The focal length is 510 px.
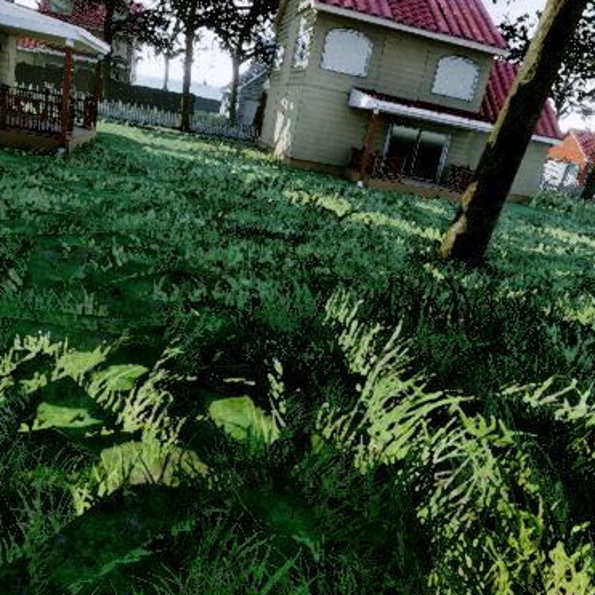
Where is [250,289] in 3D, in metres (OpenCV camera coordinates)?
(-0.57, -0.13, 6.32)

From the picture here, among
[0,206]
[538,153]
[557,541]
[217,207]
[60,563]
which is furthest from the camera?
[538,153]

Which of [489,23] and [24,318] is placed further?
[489,23]

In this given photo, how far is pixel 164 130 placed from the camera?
89.5ft

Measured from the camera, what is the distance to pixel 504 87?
24722 millimetres

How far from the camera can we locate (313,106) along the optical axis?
20453mm

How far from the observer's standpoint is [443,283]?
8.14 meters

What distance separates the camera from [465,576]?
2724 millimetres

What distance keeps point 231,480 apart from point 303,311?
2.73 metres

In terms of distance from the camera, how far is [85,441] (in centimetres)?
322

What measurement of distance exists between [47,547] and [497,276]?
27.4 feet

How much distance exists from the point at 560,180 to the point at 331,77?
2712 cm

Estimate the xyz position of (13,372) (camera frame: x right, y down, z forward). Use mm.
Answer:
(-2048, 527, 3742)

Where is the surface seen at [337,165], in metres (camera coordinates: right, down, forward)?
(1.72, -5.72, 21.65)

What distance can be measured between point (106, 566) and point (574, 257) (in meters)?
13.5

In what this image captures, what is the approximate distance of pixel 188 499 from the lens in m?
2.88

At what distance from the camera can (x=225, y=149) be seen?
23014mm

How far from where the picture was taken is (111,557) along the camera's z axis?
2525 millimetres

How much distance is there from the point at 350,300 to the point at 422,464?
343cm

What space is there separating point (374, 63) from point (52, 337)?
1959 centimetres

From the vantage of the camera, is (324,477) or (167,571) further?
(324,477)

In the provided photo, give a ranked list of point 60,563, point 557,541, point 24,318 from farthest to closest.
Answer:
point 24,318 → point 557,541 → point 60,563

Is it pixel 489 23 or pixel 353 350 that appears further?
pixel 489 23
